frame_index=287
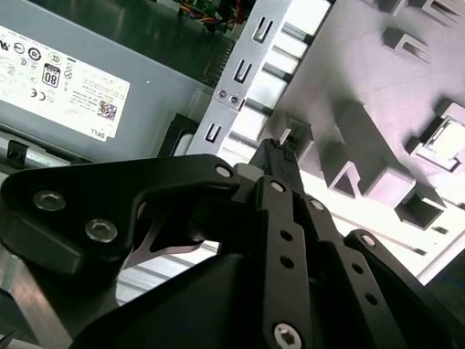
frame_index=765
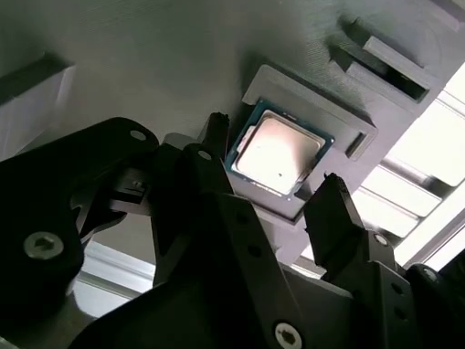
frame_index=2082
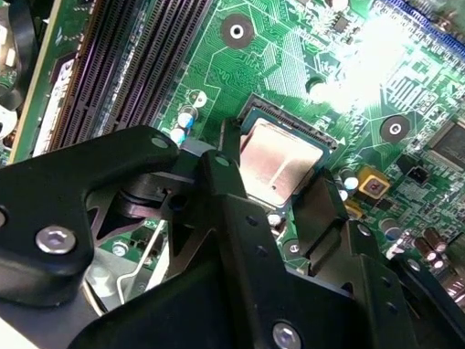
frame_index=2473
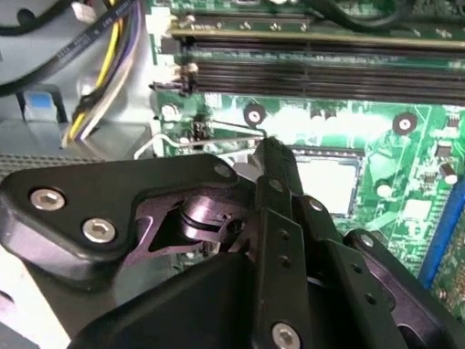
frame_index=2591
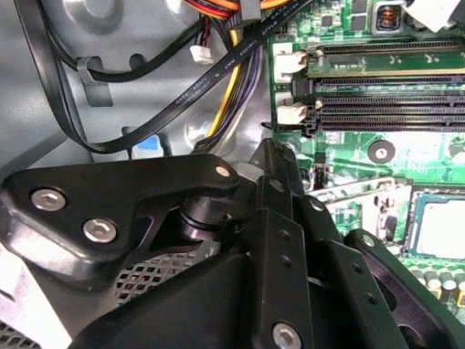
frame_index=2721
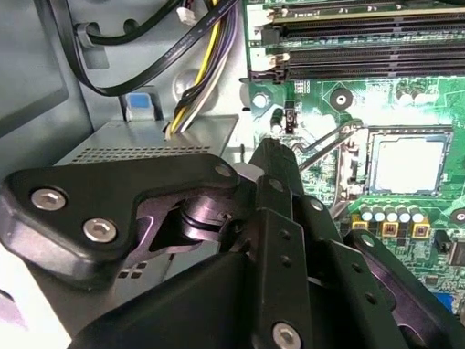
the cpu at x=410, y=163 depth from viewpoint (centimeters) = 19.8
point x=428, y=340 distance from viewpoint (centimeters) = 8.9
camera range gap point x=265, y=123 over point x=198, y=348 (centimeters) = 14.9
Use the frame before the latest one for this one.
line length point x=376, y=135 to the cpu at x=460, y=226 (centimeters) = 6.0
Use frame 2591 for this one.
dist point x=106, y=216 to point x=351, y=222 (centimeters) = 14.0
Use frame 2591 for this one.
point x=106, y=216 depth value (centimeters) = 7.4
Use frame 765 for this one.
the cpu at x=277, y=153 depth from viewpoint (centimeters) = 15.7
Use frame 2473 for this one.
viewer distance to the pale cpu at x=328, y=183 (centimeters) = 19.4
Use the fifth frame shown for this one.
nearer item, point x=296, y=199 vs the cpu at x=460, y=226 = point x=296, y=199
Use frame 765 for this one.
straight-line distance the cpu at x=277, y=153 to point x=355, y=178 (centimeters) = 4.7
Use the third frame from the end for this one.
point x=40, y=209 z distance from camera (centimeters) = 6.9
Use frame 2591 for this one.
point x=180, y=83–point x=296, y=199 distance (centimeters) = 8.8
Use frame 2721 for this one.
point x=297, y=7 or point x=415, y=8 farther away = point x=297, y=7
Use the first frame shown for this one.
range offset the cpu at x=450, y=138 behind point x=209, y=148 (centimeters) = 14.7
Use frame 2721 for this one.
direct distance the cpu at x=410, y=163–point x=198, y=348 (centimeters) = 17.7
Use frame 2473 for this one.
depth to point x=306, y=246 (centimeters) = 10.8
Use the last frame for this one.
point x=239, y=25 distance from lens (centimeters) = 19.3
